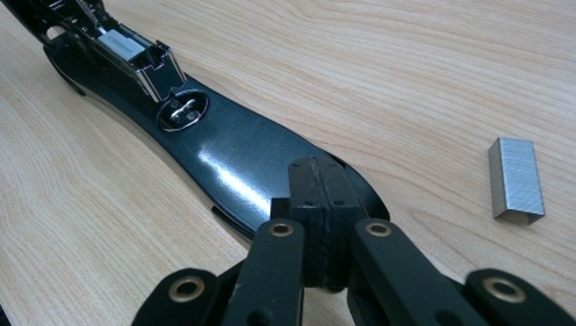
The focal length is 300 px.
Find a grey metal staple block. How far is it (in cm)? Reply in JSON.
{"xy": [516, 178], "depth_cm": 11.5}
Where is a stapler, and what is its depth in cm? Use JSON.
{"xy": [224, 154], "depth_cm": 13.3}
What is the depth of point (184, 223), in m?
0.132
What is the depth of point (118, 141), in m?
0.164
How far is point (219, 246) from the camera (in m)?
0.124
